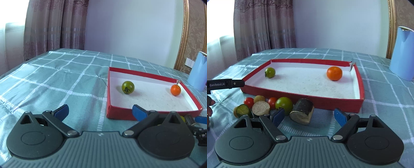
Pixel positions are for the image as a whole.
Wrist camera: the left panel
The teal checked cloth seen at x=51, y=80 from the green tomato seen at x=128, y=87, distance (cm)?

22 cm

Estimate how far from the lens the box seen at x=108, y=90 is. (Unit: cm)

21 cm

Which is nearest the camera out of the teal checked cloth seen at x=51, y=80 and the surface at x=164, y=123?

the surface at x=164, y=123

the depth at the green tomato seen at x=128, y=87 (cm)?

24 cm

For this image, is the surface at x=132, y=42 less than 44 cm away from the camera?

no

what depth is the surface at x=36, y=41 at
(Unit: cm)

69 cm

